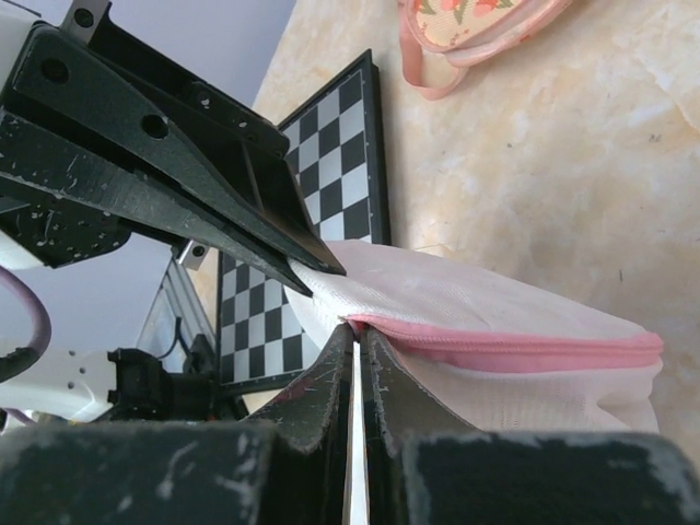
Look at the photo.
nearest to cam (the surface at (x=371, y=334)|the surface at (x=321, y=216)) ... surface at (x=371, y=334)
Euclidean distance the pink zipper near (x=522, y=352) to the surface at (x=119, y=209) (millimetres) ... 145
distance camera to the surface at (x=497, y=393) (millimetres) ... 152
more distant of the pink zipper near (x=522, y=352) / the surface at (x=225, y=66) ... surface at (x=225, y=66)
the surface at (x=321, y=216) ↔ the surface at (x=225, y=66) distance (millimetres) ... 369
